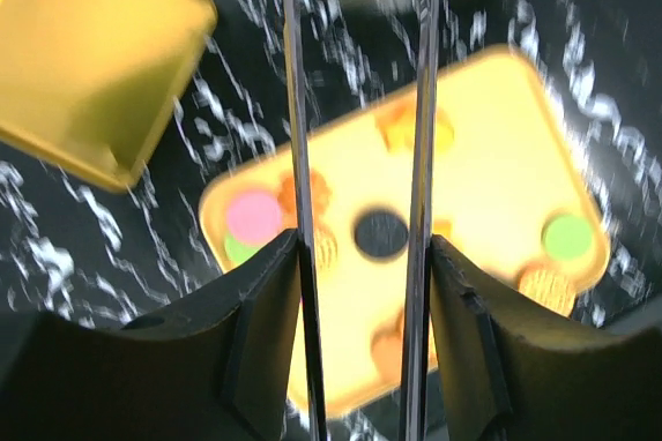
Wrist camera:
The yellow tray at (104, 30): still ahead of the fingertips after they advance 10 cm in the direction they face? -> yes
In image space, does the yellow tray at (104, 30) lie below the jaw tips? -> no
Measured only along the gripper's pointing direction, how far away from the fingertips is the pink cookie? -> 13.4 cm
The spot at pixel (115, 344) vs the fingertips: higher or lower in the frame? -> lower
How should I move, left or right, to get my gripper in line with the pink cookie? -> left
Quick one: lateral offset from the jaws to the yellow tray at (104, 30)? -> left by 21.5 cm
